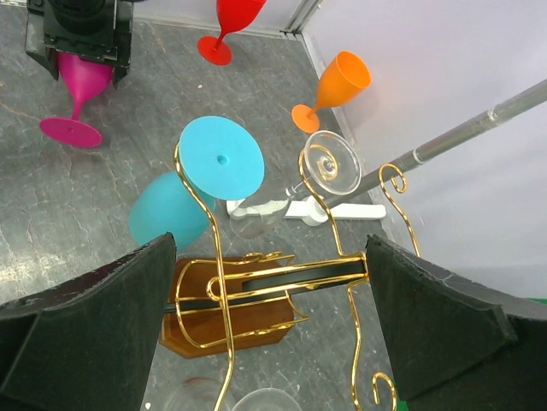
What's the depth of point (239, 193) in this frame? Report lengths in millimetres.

about 265 mm

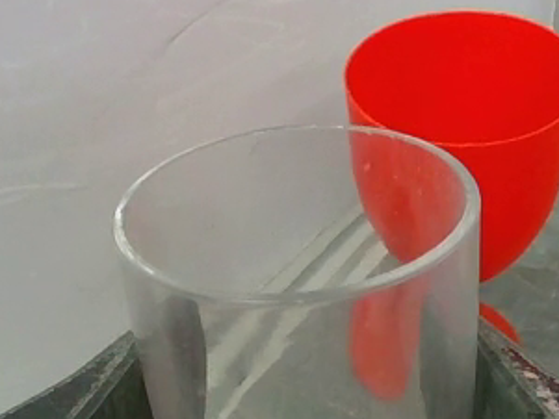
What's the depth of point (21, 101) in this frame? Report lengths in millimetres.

about 309 mm

